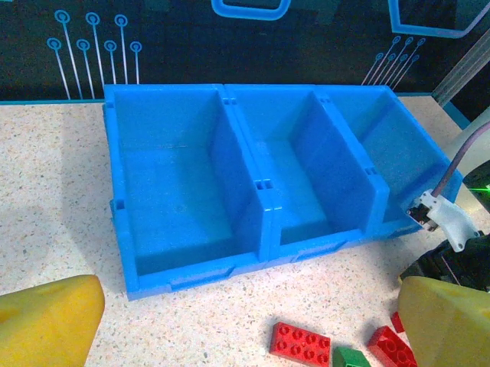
In image space from the wrist cam, does the gripper go up or down toward the green brick? -> down
In image space from the wrist cam, does the gripper go up or down toward the red lego at column 296, row 344? -> down
How far should you strafe to line up with the green brick? I need it in cm. Digits only. Count right as positive. -> +11.1
How far must you still advance to be level with the blue tray at column 239, row 179? I need it in cm. Digits only. -> 26.0
Still short of the red lego at column 296, row 344 after the jaws advance 23 centimetres straight ahead? Yes or no? -> no
How far does the TCP still need to travel forward to reach the level of the green brick? I need it in cm. Digits only. -> 14.5
State whether the blue tray at column 239, row 179 appears left or right of the gripper. -> left
